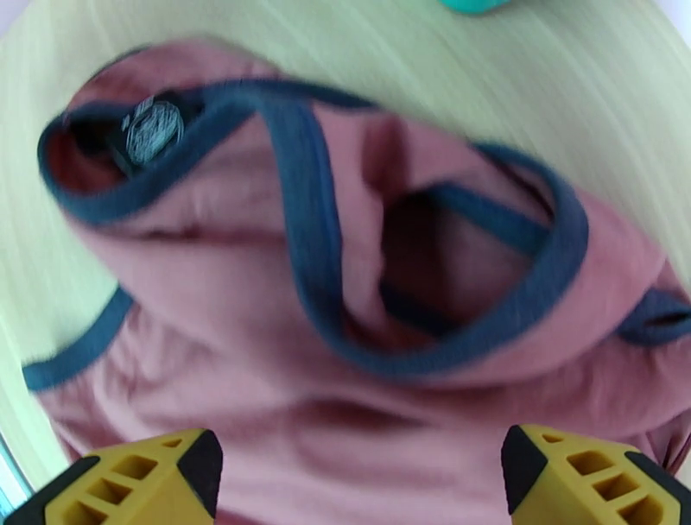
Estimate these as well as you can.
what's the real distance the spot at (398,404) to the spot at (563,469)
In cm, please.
approximately 7.6 centimeters
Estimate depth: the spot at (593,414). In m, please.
approximately 0.134 meters
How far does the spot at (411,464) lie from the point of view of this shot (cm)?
approximately 14.1 centimeters
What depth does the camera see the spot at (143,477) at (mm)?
approximately 70 millimeters
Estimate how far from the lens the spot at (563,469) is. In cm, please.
approximately 6.1 centimeters
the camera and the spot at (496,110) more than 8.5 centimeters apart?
yes
